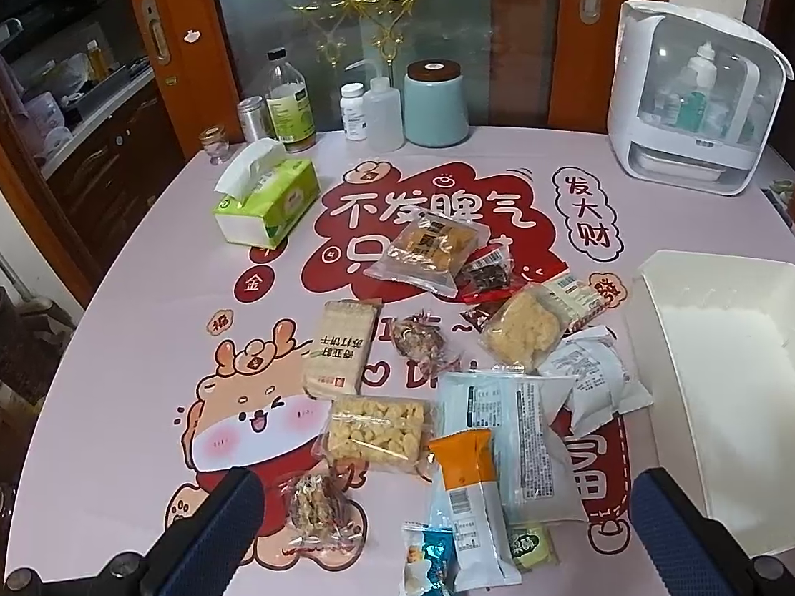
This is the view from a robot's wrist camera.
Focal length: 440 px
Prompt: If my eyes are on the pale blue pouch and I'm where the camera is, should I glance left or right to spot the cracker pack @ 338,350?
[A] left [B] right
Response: [A] left

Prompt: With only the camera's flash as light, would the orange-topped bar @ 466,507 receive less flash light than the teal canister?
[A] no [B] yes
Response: [A] no

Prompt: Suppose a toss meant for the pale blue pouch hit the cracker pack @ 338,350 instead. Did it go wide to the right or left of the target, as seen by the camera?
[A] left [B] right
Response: [A] left

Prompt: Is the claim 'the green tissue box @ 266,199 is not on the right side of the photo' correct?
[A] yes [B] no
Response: [A] yes

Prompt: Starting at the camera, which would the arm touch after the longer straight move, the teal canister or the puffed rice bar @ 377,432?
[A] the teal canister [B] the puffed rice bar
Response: [A] the teal canister

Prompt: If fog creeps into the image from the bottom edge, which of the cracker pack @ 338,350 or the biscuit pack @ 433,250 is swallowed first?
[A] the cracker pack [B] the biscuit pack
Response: [A] the cracker pack

